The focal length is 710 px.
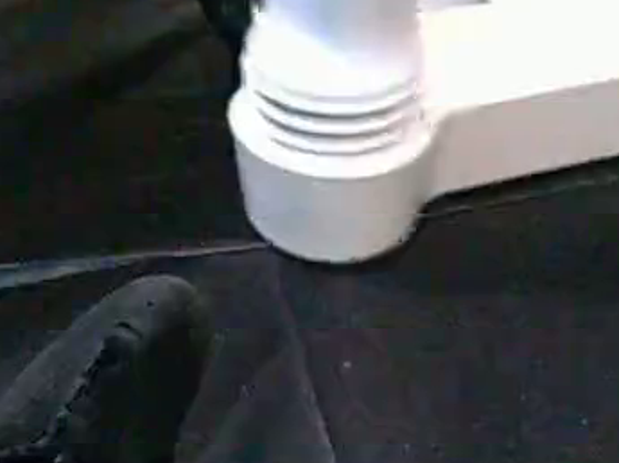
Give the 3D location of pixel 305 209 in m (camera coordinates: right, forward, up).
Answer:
(-0.001, 0.202, 0.006)

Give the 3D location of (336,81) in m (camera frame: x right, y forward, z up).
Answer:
(0.007, 0.180, 0.037)

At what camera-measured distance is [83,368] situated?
7.3 cm

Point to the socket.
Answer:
(332, 180)

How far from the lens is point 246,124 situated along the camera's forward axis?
200mm

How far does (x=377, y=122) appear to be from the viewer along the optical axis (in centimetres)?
18.6

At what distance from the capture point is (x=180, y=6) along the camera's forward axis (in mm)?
333

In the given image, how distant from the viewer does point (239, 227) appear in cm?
23.0

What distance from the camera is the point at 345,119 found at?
0.185 metres

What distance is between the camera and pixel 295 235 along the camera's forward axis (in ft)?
0.695

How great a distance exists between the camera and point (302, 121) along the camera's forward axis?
0.612ft
